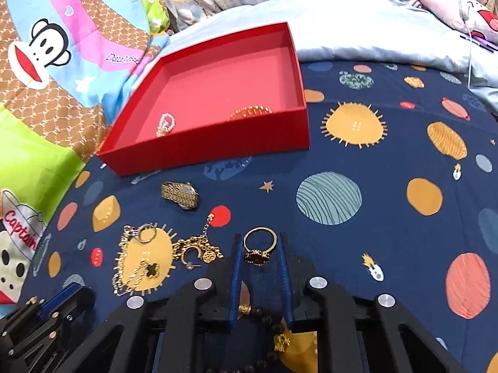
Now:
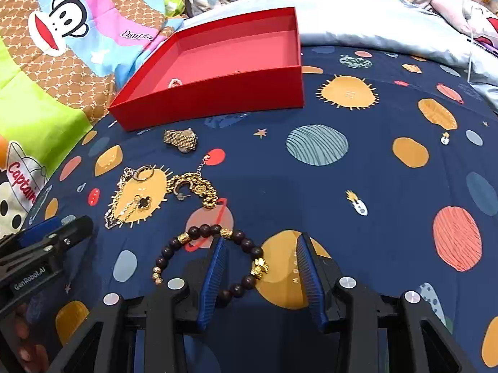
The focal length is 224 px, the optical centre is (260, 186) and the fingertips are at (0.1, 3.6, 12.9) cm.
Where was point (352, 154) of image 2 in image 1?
[366, 208]
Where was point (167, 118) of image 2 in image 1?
[162, 164]
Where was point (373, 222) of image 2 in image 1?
[389, 287]
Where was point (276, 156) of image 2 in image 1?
[286, 215]
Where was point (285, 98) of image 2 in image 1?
[290, 141]
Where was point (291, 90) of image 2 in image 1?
[296, 131]
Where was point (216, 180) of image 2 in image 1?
[225, 247]
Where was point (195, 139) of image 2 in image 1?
[195, 196]
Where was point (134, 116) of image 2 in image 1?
[127, 162]
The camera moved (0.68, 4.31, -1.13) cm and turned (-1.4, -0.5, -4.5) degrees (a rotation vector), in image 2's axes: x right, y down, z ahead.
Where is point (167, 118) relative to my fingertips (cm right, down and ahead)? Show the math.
In image 1: (162, 164)
Lens distortion: too large to triangulate
Depth by eye: about 23.5 cm
Right of the camera: about -10.9 cm
Down from the camera: about -7.9 cm
Offset = (right, down, depth) - fingertips = (-10.9, -7.9, 23.5) - (0.1, 3.6, 12.9) = (-11.0, -11.5, 10.6) cm
Between the fingers? no
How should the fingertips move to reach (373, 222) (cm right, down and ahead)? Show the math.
In image 1: (389, 287)
Lens distortion: too large to triangulate
Depth by eye: about 12.4 cm
Right of the camera: about 6.9 cm
Down from the camera: about 2.2 cm
Offset = (right, down, depth) - fingertips = (6.9, 2.2, 12.4) - (0.1, 3.6, 12.9) = (6.8, -1.4, -0.5) cm
Between the fingers? no
